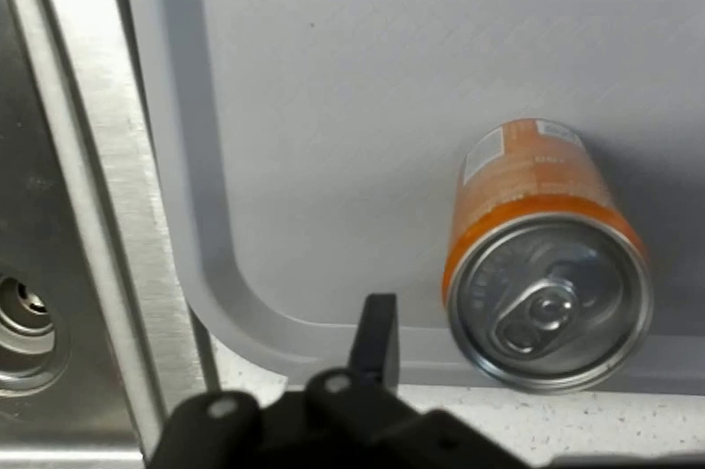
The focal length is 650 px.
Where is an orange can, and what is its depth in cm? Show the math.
Position in the image: (545, 284)
Edge pixels: (448, 314), (620, 212)
Span in pixels = √((620 - 448)² + (314 - 212)²) = 200 px
Actual span ≈ 5.2 cm
Distance from the camera = focal length · actual span / span in pixels = 650 · 5.2 / 200 = 16.9 cm
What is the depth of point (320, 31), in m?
0.245
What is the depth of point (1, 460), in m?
0.474
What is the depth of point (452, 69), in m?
0.248
